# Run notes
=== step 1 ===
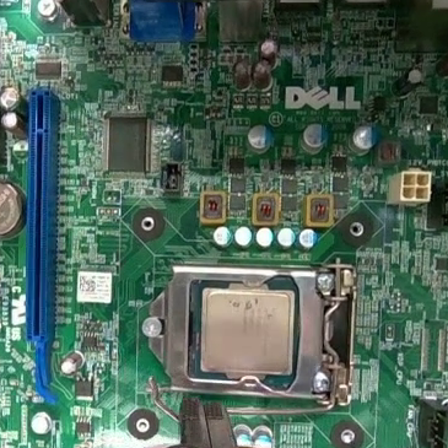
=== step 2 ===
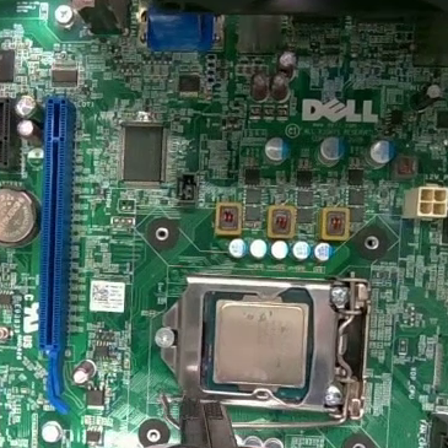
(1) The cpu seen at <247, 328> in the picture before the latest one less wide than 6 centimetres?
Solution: Yes.
